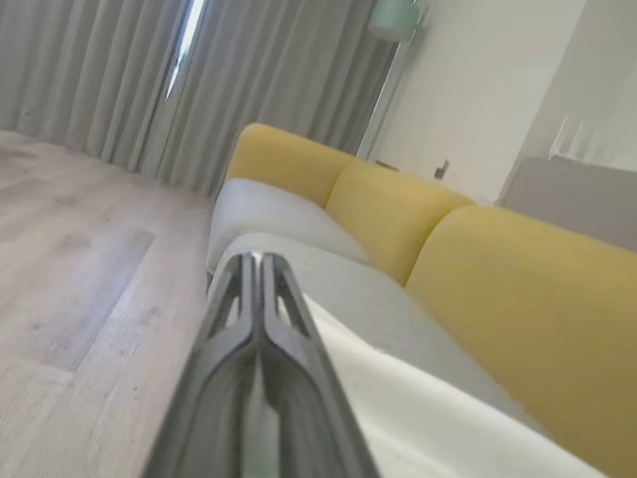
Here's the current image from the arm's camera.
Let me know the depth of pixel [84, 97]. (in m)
3.1 m
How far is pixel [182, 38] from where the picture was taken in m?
3.2 m
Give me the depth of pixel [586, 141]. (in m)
1.8 m
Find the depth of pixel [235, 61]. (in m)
3.3 m
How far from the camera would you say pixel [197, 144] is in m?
3.4 m
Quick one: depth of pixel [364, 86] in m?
3.5 m
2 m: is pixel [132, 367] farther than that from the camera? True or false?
False
